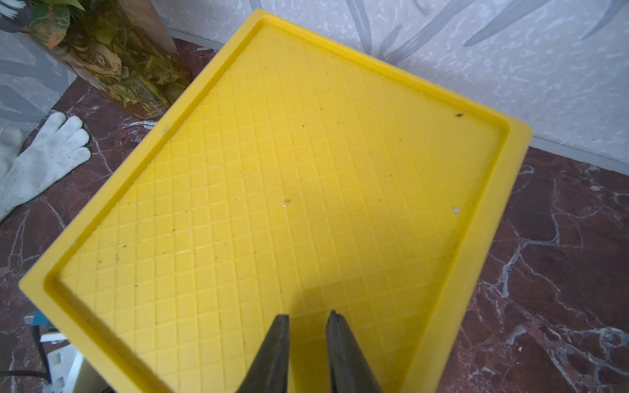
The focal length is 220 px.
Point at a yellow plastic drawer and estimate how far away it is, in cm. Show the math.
Pixel: (311, 191)
Edge pixels: (117, 170), (462, 316)
Apparent size = √((462 - 117)² + (316 - 170)²) = 375 px
Physical size ≈ 18.8 cm
Depth = focal length × physical size / apparent size = 220 × 18.8 / 375 = 11.0 cm
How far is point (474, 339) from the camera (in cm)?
28.2
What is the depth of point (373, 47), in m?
0.359
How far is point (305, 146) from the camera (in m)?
0.128
